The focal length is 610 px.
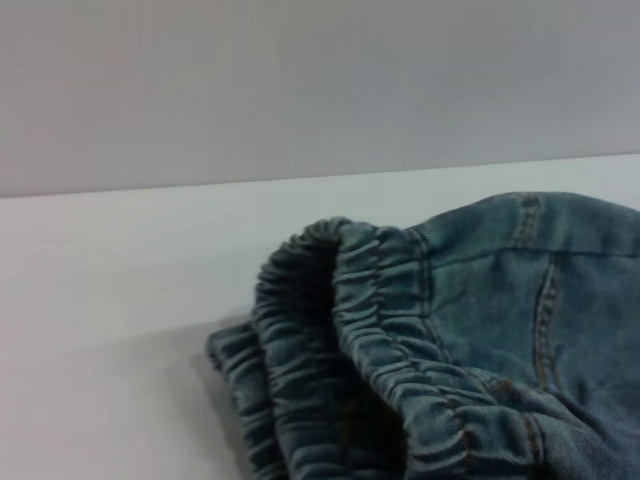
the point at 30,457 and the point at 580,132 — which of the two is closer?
the point at 30,457

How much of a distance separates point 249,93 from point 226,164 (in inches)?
2.26

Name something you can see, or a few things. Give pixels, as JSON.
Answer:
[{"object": "waistband", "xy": [380, 330]}]

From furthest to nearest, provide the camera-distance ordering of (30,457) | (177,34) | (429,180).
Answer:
(429,180) → (177,34) → (30,457)

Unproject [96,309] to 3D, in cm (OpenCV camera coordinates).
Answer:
(-11.8, 3.6, 33.5)

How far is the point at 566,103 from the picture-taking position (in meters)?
0.520

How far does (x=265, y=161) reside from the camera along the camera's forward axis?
0.448 m

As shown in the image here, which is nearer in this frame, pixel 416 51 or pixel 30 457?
pixel 30 457

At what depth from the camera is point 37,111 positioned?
36.2 cm

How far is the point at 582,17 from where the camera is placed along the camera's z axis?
461 mm

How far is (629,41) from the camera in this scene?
0.495m

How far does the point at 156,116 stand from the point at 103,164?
4.9 centimetres

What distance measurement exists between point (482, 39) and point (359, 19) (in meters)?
0.104

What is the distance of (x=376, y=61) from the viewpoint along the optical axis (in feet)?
1.389

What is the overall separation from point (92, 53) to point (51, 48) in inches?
0.84

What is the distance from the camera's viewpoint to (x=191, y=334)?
32.9cm

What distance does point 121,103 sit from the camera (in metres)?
0.377

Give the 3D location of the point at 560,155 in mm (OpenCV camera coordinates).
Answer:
(226, -80, 560)
